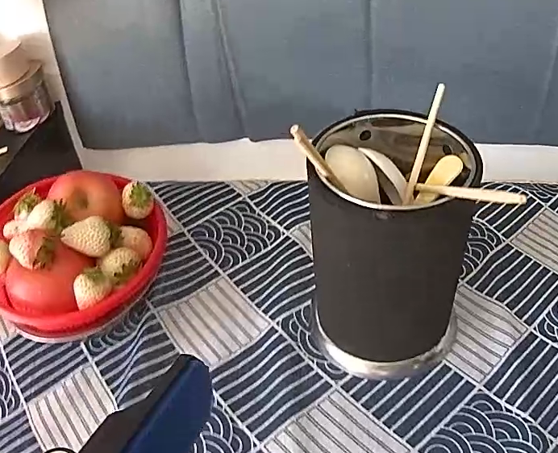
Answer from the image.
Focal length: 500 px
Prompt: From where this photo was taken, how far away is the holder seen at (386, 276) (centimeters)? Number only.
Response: 28.7

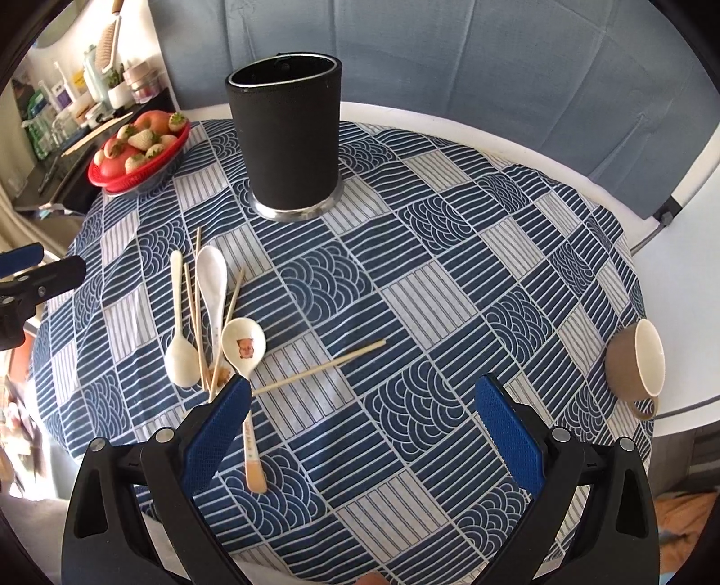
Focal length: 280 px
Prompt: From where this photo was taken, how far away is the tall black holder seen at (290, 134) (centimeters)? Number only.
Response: 20.0

